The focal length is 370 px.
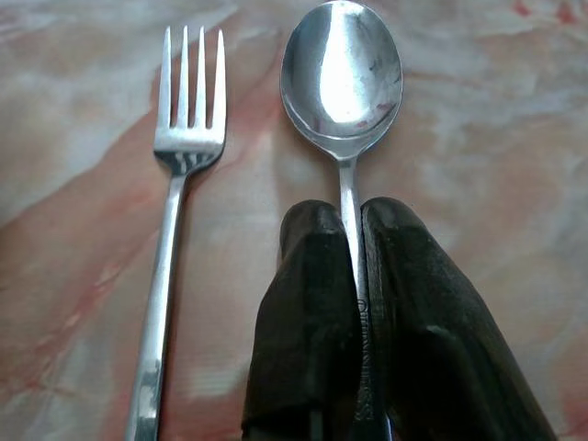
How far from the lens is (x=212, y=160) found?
119 millimetres

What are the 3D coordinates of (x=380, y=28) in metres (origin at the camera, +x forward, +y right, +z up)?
(0.133, 0.031, 0.069)

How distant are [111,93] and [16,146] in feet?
0.113

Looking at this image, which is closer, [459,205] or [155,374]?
[155,374]

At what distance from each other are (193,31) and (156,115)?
0.143 feet

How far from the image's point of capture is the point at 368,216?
3.95 inches

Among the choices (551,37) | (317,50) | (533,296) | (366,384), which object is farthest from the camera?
(551,37)

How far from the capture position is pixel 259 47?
0.143 m

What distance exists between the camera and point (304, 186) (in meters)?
0.118

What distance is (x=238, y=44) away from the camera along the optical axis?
14.3 centimetres

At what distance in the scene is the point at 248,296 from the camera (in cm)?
9.8

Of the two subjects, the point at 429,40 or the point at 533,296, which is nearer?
the point at 533,296

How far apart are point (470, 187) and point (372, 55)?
0.058 m

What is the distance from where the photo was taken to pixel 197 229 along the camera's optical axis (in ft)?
0.354

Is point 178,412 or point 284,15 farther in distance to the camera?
point 284,15

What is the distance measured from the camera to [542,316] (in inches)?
3.99

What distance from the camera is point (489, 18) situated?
0.169 m

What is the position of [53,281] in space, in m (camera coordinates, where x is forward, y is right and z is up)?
(0.099, -0.065, -0.016)

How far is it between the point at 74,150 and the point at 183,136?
0.113 ft

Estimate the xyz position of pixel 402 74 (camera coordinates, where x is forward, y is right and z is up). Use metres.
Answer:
(0.140, 0.041, 0.055)

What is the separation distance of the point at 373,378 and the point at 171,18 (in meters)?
0.149

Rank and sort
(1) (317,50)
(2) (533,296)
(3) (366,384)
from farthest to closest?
1. (1) (317,50)
2. (2) (533,296)
3. (3) (366,384)

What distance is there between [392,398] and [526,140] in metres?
0.110
